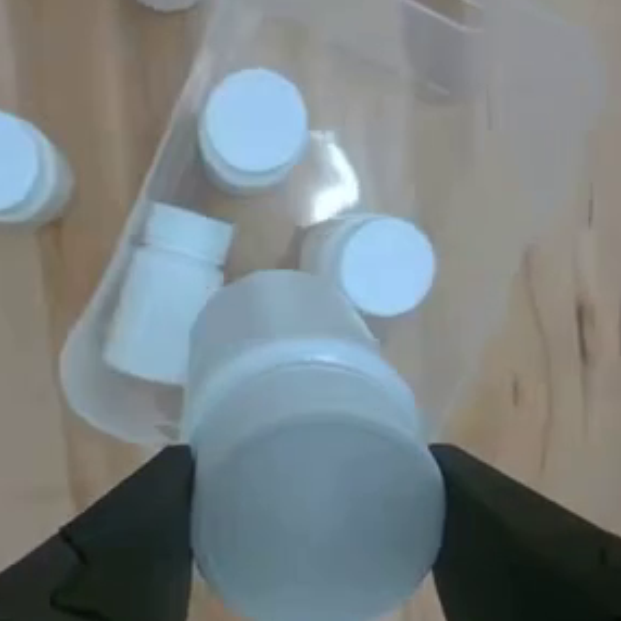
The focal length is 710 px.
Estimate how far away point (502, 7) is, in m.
0.320
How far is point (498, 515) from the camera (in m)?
0.079
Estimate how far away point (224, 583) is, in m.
0.096
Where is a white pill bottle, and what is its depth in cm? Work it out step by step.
Position in the image: (305, 467)
Opposite edges: (196, 458), (425, 439)
Span in pixels = sqrt((425 - 196)^2 + (458 - 439)^2) = 230 px
Actual span: about 3.1 cm
Distance = focal length * actual span / span in pixels = 710 * 3.1 / 230 = 9.6 cm
